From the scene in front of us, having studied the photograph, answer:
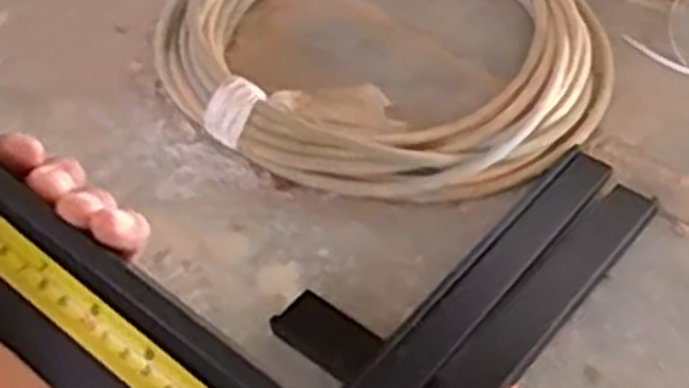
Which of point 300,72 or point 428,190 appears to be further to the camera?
point 300,72

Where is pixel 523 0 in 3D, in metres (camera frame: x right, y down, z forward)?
(0.196, -0.212, 1.112)

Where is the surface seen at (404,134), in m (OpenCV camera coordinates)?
(0.056, -0.056, 0.979)

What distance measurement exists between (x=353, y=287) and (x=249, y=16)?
14.38 inches

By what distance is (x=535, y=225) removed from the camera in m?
0.917

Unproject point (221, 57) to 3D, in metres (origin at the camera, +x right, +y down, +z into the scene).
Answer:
(-0.125, -0.141, 1.083)

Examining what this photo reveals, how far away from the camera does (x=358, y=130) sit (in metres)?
1.002

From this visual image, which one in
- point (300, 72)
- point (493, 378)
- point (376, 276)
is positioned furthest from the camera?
point (300, 72)

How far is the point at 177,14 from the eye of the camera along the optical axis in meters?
1.120

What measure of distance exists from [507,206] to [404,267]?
4.31 inches

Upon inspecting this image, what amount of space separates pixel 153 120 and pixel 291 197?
183 millimetres

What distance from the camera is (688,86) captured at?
104.3 cm

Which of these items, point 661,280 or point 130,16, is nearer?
point 661,280

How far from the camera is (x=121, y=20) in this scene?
113.9 centimetres

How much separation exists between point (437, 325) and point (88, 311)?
0.499 metres

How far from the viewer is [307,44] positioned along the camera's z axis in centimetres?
112.6

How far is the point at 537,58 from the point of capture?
3.292 ft

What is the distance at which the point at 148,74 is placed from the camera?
1098mm

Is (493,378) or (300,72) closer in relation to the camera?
(493,378)

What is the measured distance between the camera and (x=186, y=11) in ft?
3.626

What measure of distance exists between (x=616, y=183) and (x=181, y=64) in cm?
45.7

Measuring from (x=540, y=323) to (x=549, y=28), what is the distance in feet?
1.107

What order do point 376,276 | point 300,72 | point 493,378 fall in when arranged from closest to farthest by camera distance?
point 493,378, point 376,276, point 300,72
